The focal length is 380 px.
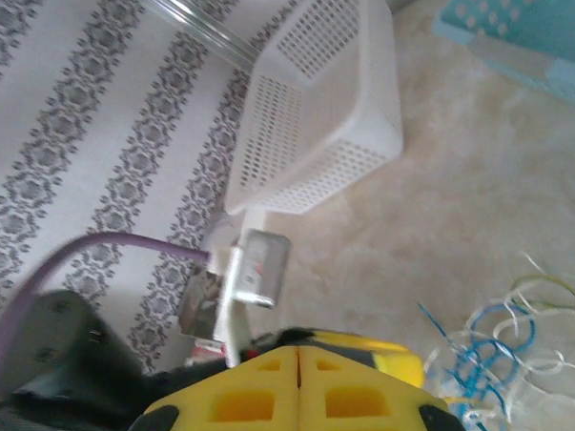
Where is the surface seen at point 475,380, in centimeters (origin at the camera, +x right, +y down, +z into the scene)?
(13.5, 11.9, 26.3)

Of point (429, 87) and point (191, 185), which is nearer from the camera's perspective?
point (429, 87)

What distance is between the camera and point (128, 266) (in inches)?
26.94

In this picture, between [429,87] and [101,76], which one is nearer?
[429,87]

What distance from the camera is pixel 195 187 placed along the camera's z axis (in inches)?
29.95

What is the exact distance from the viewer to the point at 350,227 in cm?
44.9

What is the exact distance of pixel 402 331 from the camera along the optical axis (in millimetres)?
332

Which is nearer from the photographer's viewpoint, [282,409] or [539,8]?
[282,409]

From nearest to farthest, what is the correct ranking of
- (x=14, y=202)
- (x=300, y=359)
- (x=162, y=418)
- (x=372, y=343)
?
(x=162, y=418) < (x=300, y=359) < (x=372, y=343) < (x=14, y=202)

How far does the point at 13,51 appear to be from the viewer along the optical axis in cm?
60.7

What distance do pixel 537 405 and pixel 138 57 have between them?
0.771 m

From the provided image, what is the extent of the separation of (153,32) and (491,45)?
653mm

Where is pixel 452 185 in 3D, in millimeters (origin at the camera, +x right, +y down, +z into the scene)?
(156, -28, 351)

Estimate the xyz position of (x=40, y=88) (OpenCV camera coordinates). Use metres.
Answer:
(-0.407, -0.210, 0.624)

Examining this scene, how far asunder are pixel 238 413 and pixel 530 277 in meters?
0.265

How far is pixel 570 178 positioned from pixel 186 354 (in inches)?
26.96

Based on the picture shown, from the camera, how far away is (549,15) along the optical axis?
33.1 cm

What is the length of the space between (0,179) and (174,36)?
0.405m

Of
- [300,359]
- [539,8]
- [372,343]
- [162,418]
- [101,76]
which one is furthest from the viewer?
[101,76]

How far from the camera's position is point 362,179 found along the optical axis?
1.528 ft

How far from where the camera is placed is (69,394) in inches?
6.13

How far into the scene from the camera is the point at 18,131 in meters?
0.606

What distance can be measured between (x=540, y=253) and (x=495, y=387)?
0.100 m
